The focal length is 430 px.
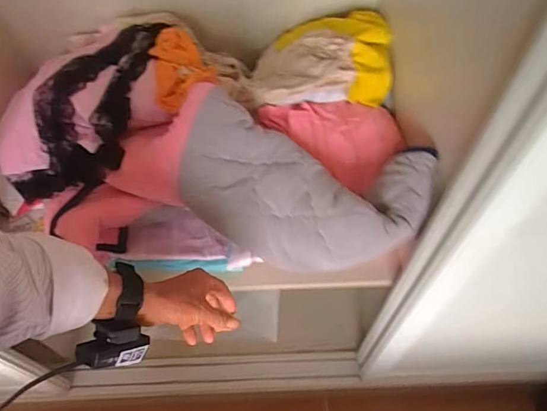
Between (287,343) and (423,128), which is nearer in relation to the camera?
(423,128)

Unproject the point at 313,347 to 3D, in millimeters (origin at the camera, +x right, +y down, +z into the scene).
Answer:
(107, 379, 1146)

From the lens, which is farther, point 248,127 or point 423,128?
point 423,128

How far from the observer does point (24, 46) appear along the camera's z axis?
905 mm

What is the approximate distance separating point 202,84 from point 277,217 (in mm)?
233

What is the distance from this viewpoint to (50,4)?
2.755 ft

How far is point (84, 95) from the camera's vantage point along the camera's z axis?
0.73m

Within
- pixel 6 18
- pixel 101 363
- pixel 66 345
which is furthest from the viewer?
pixel 66 345

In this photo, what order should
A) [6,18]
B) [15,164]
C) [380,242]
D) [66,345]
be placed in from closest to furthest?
[380,242] < [15,164] < [6,18] < [66,345]

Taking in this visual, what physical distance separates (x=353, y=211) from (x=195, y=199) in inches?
9.57

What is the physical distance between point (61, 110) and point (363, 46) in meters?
0.54

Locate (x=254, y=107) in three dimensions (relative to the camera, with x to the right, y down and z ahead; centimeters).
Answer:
(-3.3, -17.0, 75.1)

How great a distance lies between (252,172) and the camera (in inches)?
26.73

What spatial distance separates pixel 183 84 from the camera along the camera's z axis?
29.17 inches

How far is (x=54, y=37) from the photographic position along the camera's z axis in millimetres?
907

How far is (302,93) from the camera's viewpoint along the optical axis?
0.74 meters

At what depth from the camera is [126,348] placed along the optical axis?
44.7 cm

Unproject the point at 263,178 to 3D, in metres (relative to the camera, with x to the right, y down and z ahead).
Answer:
(-0.015, -0.042, 0.673)

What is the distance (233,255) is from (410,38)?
561 mm

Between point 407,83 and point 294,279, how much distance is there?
438mm

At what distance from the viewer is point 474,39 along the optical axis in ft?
2.51

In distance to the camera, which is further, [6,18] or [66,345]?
[66,345]

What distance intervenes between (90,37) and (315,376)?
96.8cm
